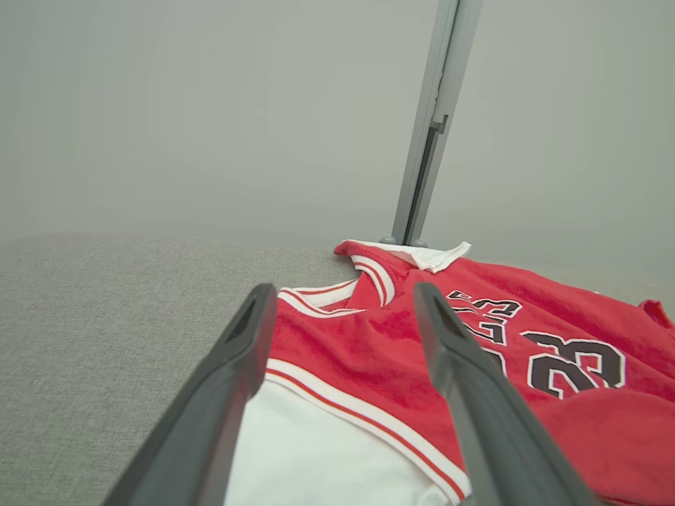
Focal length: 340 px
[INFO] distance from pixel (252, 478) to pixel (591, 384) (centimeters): 23.9
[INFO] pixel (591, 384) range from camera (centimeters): 23.5
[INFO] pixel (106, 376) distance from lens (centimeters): 22.6
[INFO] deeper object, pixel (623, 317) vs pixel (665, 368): pixel (623, 317)
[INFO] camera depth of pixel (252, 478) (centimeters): 17.5
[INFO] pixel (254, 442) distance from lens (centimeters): 19.1
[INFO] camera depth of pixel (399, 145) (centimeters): 67.9
